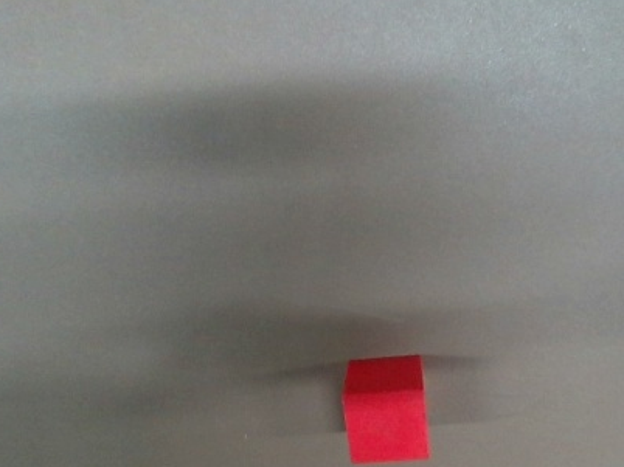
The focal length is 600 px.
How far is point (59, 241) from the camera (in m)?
0.271
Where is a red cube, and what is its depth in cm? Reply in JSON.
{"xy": [384, 404], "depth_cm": 25.6}
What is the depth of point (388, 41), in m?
0.240
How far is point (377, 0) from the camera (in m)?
0.235
